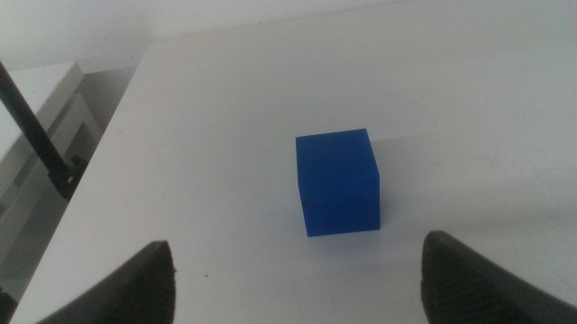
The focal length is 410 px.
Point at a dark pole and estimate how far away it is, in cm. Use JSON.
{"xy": [35, 135], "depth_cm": 42.3}
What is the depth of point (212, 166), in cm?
34.1
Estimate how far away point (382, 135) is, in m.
0.340
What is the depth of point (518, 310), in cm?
7.5
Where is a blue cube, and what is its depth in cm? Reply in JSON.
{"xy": [335, 183], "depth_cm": 23.2}
